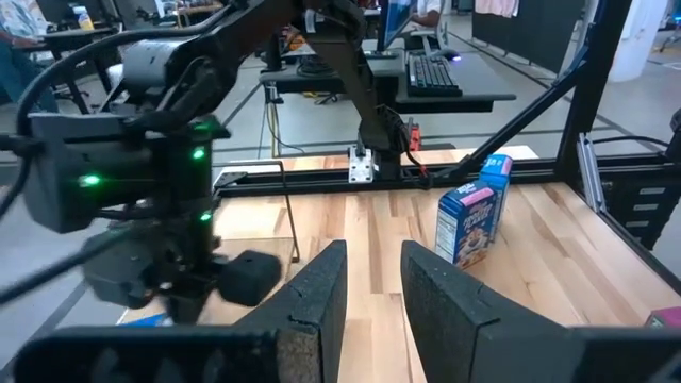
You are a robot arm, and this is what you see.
Prompt: Depth-wise, the keyboard @ (434, 73) or pixel (230, 151): which comes first? Reply in plain English.
Response: When the keyboard @ (434, 73) and pixel (230, 151) are compared by distance to the camera, the closer is the keyboard @ (434, 73).

Prompt: Compare the depth of pixel (664, 263) and pixel (37, 260). Which is farther? Reply in plain English.
Response: Comparing pixel (37, 260) and pixel (664, 263), the more distant object is pixel (37, 260).

Prompt: how far apart pixel (298, 114) and the keyboard @ (434, 73)
Roughly is fine. Reply in plain English.
Response: The real-world distance between pixel (298, 114) and the keyboard @ (434, 73) is approximately 111 inches.

Prompt: What's the range from the camera to pixel (494, 207)? Roughly is fine. Reply in plain English.
Response: From the look of it, pixel (494, 207) is 19 inches from the camera.

Prompt: How far into the scene is pixel (645, 160), counting from the camera? Roughly is fine. Reply in plain English.
Response: The photo places pixel (645, 160) at a depth of 27 inches.

Prompt: Range to pixel (298, 114)? Roughly is fine. Reply in plain English.
Response: The depth of pixel (298, 114) is 149 inches.

Prompt: How far are pixel (664, 263) and pixel (37, 260) from each other? Roughly is fine. Reply in plain English.
Response: A straight line from pixel (664, 263) to pixel (37, 260) would be 106 inches long.

Prompt: dist pixel (494, 207) to pixel (531, 343)? Roughly is fine. Reply in plain English.
Response: The segment joining pixel (494, 207) and pixel (531, 343) has a length of 19 inches.

